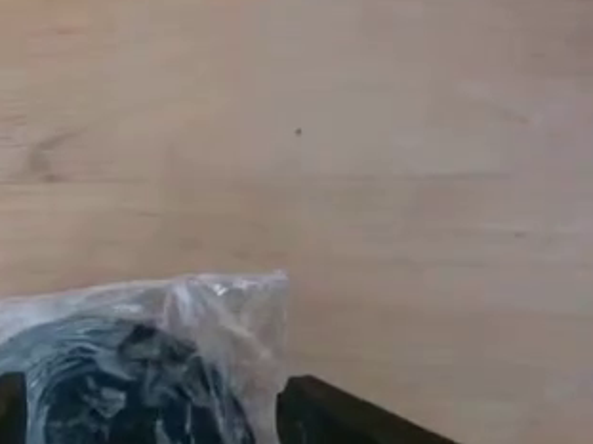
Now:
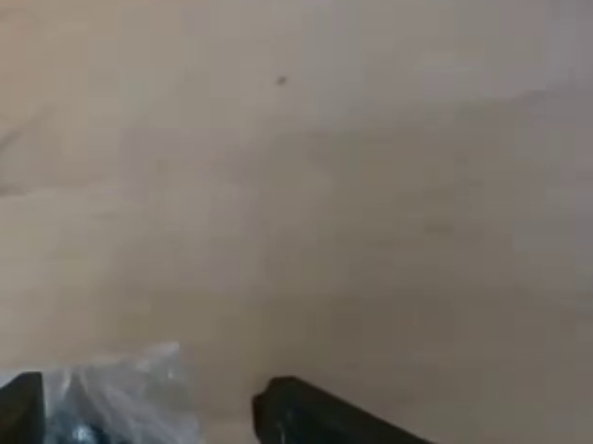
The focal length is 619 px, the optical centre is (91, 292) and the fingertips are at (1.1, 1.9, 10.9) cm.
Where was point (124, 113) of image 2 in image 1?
[168, 131]
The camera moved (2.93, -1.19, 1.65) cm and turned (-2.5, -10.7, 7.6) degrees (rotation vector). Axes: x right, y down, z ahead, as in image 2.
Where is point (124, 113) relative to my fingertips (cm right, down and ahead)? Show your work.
In image 1: (168, 131)
Lens distortion: small
With the camera's turn undone = (168, 131) rotated by (2.5, 10.7, -7.6) degrees = (266, 78)
Parallax in x = 266 − 124 = 142 px
Pixels from centre = 266 − 91 = 175 px
Depth = (focal length × move right − pixels from centre × move ahead) ÷ parallax = (619 × 2.93 − 175 × 1.65) ÷ 142 = (1813.67 − 288.75) ÷ 142 = 1524.92 ÷ 142 = 10.7 cm
Right of the camera = (x − centre x) × depth ÷ focal length = (124 − 91) × 10.7 ÷ 619 = 0.6 cm
Down from the camera = (y − centre y) × depth ÷ focal length = (113 − 292) × 10.7 ÷ 619 = -3.1 cm
Offset = (right, down, depth) − fingertips = (0.6, -3.1, 10.7) − (1.1, 1.9, 10.9) = (-0.5, -5.0, -0.2) cm
Is that point where the fingertips would close? no
